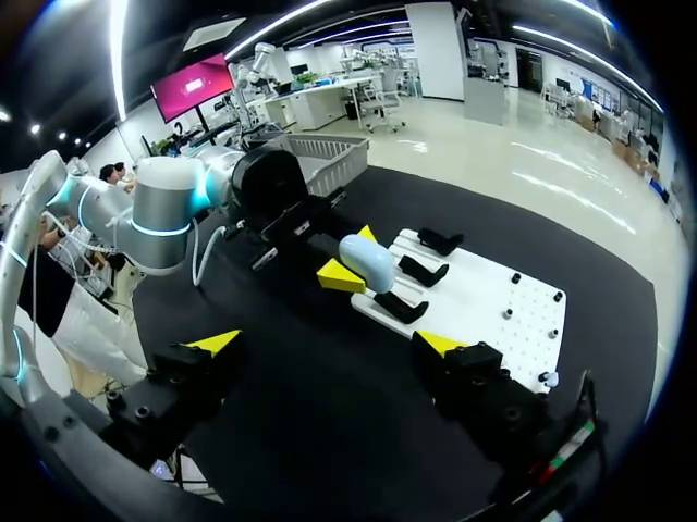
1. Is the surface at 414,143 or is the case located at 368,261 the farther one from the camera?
the surface at 414,143
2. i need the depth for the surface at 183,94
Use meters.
roughly 1.06 m
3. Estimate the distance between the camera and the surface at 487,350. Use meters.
roughly 0.07 m
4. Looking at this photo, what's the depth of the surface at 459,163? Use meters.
roughly 1.93 m
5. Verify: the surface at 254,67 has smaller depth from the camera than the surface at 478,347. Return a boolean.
false
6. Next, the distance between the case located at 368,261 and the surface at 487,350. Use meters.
roughly 0.12 m
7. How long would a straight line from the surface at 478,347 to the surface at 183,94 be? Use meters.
roughly 1.91 m
